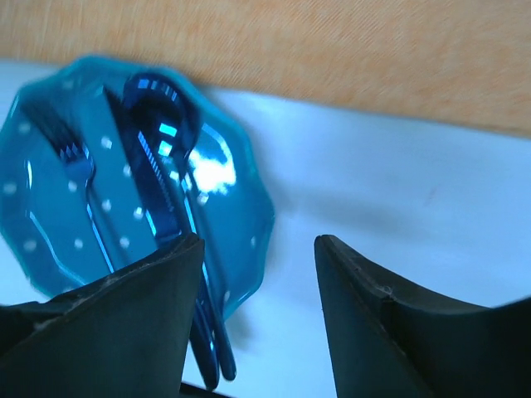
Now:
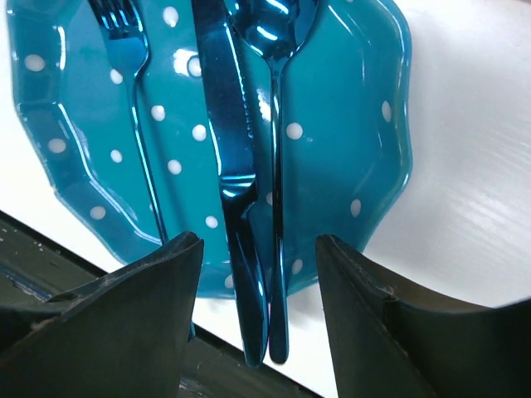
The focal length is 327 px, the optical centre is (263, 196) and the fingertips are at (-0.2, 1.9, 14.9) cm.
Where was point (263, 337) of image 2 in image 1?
[214, 360]
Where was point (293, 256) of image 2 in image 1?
[224, 288]
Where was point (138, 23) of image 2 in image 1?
[86, 150]
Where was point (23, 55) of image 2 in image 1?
[1, 185]
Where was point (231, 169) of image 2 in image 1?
[163, 233]
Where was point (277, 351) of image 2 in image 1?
[226, 370]
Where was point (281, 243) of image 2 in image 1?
[210, 282]
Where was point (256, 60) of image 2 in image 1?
[166, 160]
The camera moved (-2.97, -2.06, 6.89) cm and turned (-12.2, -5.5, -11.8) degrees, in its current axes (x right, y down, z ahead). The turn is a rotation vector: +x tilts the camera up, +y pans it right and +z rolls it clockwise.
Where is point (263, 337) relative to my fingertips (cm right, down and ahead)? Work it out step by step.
Same point in image 1: (214, 360)
Lens distortion: small
Corrected for the turn = (214, 360) rotated by (12.2, 5.5, 11.8) degrees = (225, 270)
Shift in y = 270 - 337 = -67 px
Pixels from centre = 270 - 196 = 74 px
Depth = (focal length · move down - pixels from centre · move ahead) / shift = (327 · (-2.06) - 74 · 6.89) / (-67) = (-673.62 - 509.86) / (-67) = -1183.48 / (-67) = 17.7 cm
Right of the camera = (x - centre x) · depth / focal length = (263 - 263) · 17.7 / 327 = 0.0 cm
Down from the camera = (y - centre y) · depth / focal length = (337 - 196) · 17.7 / 327 = 7.6 cm
Offset = (right, down, depth) - fingertips = (0.0, 7.6, 17.7) - (-0.2, 1.9, 14.9) = (0.2, 5.7, 2.8) cm
Between the fingers? no
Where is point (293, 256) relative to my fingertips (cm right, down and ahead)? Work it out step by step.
Same point in image 1: (224, 288)
Lens distortion: small
Corrected for the turn = (224, 288) rotated by (12.2, 5.5, 11.8) degrees = (246, 210)
Shift in x = 246 - 293 = -47 px
Pixels from centre = 246 - 263 = -17 px
Depth = (focal length · move right - pixels from centre · move ahead) / shift = (327 · (-2.97) - (-17) · 6.89) / (-47) = (-971.19 - (-117.13)) / (-47) = -854.06 / (-47) = 18.2 cm
Right of the camera = (x - centre x) · depth / focal length = (293 - 263) · 18.2 / 327 = 1.7 cm
Down from the camera = (y - centre y) · depth / focal length = (256 - 196) · 18.2 / 327 = 3.3 cm
Offset = (right, down, depth) - fingertips = (1.7, 3.3, 18.2) - (-0.2, 1.9, 14.9) = (1.9, 1.4, 3.3) cm
Between the fingers? no
